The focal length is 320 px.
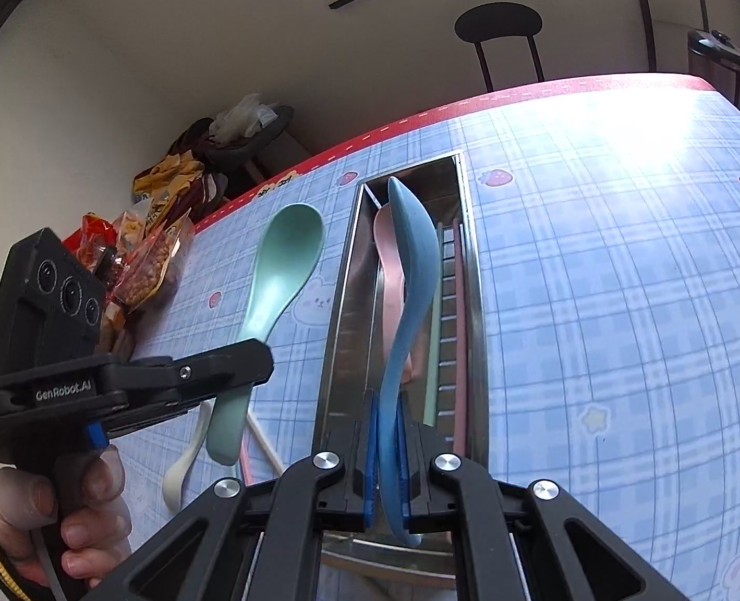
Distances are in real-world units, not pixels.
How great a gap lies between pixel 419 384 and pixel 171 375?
0.14 meters

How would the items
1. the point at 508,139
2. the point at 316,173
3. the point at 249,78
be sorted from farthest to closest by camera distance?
the point at 249,78 → the point at 316,173 → the point at 508,139

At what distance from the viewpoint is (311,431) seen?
0.22 m

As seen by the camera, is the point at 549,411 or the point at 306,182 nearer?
the point at 549,411

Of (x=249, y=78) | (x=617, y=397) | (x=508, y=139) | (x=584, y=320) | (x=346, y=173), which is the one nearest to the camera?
(x=617, y=397)

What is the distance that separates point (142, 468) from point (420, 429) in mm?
432

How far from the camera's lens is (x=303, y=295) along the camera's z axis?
0.975 ft

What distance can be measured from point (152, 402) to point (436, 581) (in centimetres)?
14.4

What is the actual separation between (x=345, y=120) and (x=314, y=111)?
121 millimetres

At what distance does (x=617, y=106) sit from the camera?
225 mm

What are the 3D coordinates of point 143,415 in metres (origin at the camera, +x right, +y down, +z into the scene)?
(-0.091, 0.044, 0.098)

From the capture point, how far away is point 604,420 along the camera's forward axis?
0.13m

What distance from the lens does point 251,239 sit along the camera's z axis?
41.3 centimetres

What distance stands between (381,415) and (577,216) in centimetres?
20.5

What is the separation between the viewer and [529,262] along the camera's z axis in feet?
0.66

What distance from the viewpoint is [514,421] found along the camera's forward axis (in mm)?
157

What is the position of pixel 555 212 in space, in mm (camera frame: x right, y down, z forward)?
(140, -69, 208)

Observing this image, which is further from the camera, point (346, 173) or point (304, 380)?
point (346, 173)

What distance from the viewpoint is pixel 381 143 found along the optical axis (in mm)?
377

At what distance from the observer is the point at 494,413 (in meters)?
0.17

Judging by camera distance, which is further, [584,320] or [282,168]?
[282,168]

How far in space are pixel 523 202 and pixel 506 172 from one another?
1.72 inches

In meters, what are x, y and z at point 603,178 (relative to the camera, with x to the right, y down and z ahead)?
(0.191, -0.105, 0.199)
